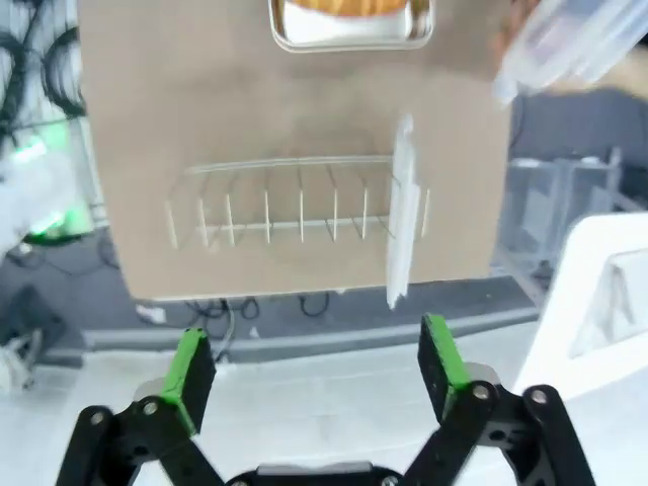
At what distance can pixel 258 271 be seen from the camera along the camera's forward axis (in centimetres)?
54.6

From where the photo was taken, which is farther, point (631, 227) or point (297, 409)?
point (297, 409)

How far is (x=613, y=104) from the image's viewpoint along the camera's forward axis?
132.1cm

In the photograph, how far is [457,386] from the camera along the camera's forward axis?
9.6 centimetres

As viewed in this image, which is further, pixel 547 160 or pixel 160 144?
pixel 547 160

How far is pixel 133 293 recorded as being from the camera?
54.6cm

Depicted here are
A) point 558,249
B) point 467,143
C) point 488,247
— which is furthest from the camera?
point 558,249

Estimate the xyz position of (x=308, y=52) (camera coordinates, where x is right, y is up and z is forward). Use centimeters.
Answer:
(-1.9, 24.0, 40.6)

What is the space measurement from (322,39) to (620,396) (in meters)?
1.968

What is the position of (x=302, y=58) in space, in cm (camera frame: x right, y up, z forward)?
(-2.7, 23.5, 41.3)

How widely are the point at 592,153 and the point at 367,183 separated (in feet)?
5.323

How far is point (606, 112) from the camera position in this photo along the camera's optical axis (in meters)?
1.339

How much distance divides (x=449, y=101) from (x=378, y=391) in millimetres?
1382

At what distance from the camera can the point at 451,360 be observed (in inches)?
4.20

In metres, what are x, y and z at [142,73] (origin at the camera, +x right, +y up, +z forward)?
(-0.234, 0.226, 0.396)

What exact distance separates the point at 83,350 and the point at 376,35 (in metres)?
2.062

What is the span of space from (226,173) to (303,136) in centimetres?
11.3

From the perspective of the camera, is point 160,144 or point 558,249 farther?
point 558,249

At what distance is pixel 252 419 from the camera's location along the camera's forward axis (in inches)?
55.89

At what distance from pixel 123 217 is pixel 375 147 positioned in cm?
37.3

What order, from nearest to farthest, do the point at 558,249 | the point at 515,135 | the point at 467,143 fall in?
the point at 467,143, the point at 515,135, the point at 558,249

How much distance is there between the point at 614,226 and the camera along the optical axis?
577mm

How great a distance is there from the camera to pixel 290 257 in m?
0.538
